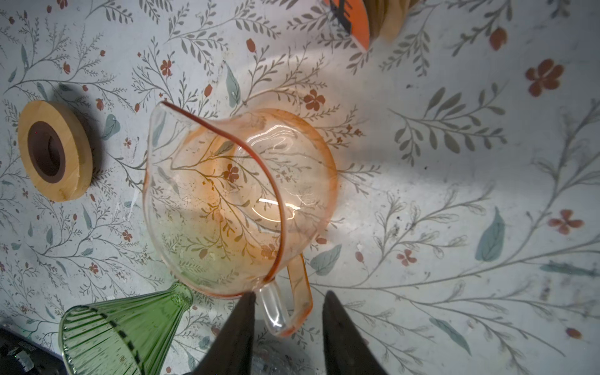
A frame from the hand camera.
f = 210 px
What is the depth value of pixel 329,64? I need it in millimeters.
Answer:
Around 148 mm.
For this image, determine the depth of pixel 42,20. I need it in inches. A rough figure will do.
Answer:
Around 9 in.
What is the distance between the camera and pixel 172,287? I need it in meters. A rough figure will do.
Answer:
Around 0.23 m.
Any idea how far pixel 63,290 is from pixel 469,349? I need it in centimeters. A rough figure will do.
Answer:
Around 49 cm.
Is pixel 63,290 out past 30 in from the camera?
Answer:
No.
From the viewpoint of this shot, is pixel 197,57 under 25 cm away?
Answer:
Yes.
